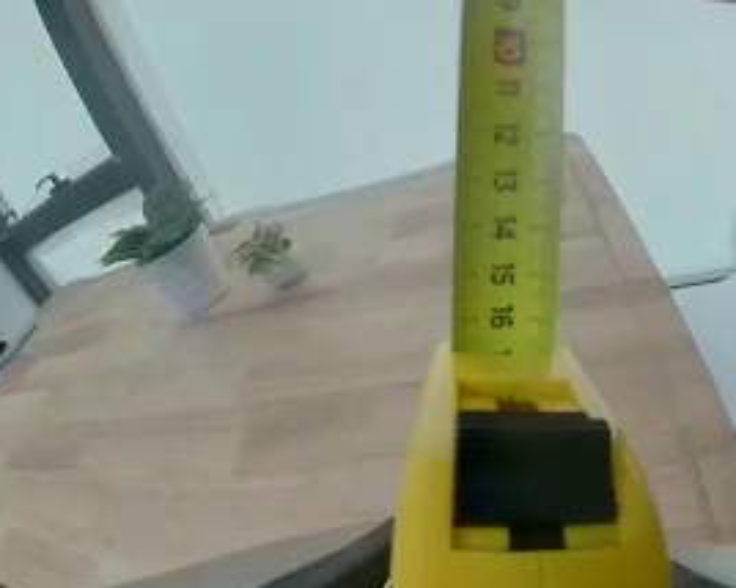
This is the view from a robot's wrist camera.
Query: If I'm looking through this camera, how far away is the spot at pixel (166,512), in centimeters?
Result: 33.9 centimeters
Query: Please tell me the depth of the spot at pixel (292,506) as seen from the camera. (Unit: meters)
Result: 0.291 meters
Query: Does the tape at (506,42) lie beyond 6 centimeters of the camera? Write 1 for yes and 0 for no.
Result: 1
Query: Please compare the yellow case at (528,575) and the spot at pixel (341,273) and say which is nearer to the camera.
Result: the yellow case at (528,575)
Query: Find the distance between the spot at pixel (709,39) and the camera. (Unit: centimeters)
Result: 67.4 centimeters
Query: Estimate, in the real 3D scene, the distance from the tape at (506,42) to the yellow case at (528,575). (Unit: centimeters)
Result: 12.8 centimeters
